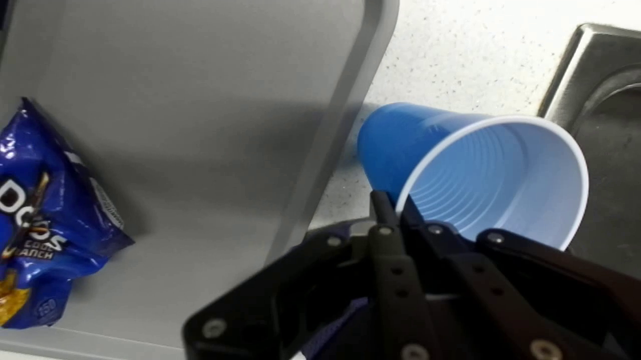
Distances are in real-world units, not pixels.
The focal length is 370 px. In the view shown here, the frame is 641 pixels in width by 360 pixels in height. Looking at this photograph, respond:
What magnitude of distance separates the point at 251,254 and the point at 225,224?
0.125 feet

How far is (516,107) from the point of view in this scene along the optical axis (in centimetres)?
30.4

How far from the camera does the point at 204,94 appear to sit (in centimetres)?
26.6

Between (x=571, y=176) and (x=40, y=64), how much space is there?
12.63 inches

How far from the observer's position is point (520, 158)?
18.9cm

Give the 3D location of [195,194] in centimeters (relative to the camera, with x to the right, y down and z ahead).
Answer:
(-10.5, 1.5, 29.7)

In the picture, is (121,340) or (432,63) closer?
(432,63)

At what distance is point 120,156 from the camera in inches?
10.88

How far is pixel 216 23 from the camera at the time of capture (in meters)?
0.248

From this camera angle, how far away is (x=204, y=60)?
0.842ft

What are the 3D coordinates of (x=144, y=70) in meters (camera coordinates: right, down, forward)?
(-0.124, -0.074, 0.254)

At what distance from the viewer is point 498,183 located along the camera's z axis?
205 mm

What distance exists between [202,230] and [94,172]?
0.302ft

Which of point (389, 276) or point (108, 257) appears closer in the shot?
point (389, 276)

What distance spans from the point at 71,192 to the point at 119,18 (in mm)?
118

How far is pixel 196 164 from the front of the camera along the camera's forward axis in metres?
0.286

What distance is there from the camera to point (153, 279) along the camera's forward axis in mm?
325

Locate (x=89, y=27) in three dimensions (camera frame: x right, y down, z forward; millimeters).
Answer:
(-154, -97, 240)

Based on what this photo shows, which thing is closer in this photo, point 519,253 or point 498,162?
point 519,253

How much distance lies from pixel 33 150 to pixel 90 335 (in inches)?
7.69

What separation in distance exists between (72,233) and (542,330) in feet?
0.896

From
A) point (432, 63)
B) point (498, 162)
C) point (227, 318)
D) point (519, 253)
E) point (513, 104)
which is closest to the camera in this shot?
point (227, 318)

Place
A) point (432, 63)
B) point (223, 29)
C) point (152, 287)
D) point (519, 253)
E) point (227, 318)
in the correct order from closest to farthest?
point (227, 318) < point (519, 253) < point (223, 29) < point (432, 63) < point (152, 287)
